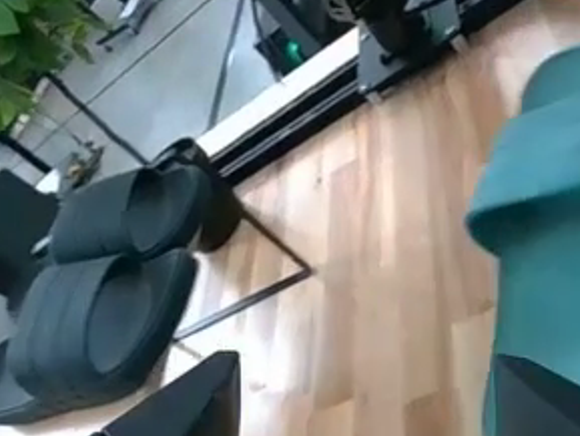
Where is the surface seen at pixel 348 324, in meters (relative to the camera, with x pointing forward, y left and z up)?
(0.546, -0.050, -0.091)

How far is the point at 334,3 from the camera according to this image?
702 millimetres

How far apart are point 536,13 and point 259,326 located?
0.406 metres

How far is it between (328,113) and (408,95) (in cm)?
11.0

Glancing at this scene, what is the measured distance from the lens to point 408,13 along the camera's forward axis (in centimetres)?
70.0

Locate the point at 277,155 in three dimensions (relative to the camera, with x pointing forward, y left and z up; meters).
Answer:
(0.827, 0.014, 0.076)

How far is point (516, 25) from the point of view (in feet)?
2.123

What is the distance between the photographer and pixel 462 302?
47.3 cm

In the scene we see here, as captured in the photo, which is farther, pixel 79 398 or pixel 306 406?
pixel 306 406

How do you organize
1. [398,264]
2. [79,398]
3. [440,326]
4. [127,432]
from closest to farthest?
[127,432] → [79,398] → [440,326] → [398,264]

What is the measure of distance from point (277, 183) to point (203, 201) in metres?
0.303

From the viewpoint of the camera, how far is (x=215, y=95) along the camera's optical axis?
3.871 m

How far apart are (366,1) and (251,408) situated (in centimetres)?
42.2

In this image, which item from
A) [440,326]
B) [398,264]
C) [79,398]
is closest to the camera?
[79,398]

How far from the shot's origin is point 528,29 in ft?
2.070

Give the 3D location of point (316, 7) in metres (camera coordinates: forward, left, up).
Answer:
(2.068, -0.084, 0.647)

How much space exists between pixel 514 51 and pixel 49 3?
423 mm

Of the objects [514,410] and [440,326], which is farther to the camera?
[440,326]

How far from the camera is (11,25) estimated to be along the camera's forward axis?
1.776 ft

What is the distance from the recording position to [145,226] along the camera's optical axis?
0.484 meters

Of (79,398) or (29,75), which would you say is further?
(29,75)

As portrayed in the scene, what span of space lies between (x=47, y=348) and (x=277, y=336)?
0.772ft

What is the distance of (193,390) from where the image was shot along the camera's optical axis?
0.087 m
